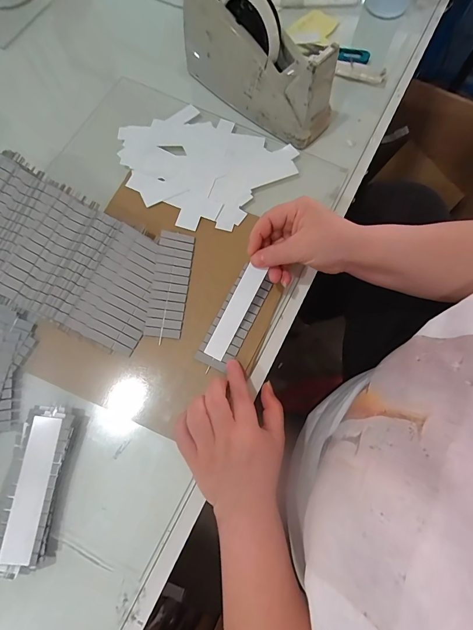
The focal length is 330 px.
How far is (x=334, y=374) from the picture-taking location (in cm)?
107.3

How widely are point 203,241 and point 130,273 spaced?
0.093 metres

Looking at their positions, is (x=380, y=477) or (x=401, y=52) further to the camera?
(x=401, y=52)

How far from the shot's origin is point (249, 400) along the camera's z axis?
0.328m

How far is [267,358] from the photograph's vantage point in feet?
1.226

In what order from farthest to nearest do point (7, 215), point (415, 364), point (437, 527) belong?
1. point (7, 215)
2. point (415, 364)
3. point (437, 527)

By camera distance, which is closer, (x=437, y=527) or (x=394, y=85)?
(x=437, y=527)

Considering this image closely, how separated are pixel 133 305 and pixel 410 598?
32.4 centimetres

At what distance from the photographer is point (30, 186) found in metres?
0.359

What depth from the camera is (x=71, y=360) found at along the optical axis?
359 mm

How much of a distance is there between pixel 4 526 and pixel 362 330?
0.533m

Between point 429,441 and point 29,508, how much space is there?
1.127 feet

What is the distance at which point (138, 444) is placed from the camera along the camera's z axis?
0.342 metres

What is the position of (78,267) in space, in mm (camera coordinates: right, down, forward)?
(-168, -51, 356)

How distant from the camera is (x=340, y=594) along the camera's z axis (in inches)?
8.80

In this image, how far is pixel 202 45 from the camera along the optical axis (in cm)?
42.9

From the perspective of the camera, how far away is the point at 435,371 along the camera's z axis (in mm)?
270

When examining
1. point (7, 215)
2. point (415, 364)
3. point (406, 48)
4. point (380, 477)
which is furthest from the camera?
point (406, 48)

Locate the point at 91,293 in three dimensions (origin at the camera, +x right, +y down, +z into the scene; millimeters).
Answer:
(-154, -23, 354)

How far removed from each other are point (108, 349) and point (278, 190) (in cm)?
28.2

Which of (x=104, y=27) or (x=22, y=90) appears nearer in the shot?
(x=22, y=90)

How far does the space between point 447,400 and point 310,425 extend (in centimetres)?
22.3

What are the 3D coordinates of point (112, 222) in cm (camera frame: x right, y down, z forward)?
(-13.8, -10.3, 37.1)
